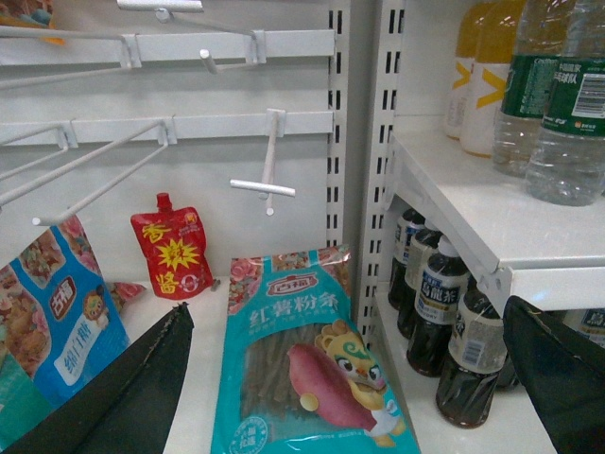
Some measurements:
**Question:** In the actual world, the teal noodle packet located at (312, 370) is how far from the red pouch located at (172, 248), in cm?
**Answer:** It's about 28.8 cm.

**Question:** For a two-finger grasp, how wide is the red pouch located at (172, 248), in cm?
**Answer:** My estimate is 9.4 cm.

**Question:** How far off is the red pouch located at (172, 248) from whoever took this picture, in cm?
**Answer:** I'd estimate 56.7 cm.

